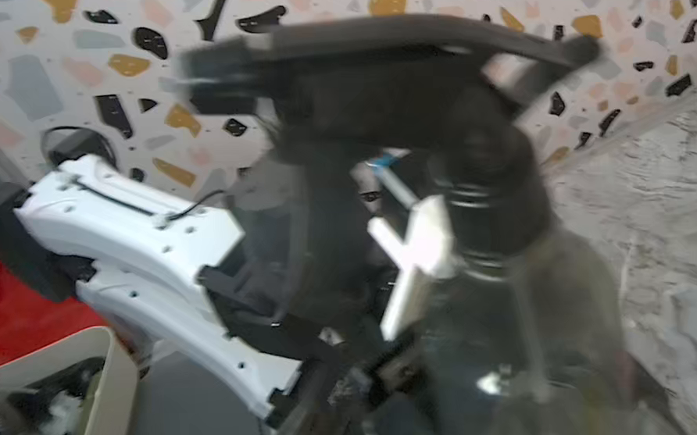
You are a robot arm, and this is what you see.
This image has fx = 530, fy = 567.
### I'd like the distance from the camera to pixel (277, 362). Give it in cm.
It's about 51.7 cm away.

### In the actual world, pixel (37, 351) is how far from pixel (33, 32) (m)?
Approximately 0.408 m.

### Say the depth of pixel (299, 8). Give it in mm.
It's roughly 669 mm from the lens.

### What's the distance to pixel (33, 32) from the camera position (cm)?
Around 64.3 cm.

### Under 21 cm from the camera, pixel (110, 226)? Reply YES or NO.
NO.

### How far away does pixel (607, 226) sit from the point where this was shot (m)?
Looks like 0.672 m.

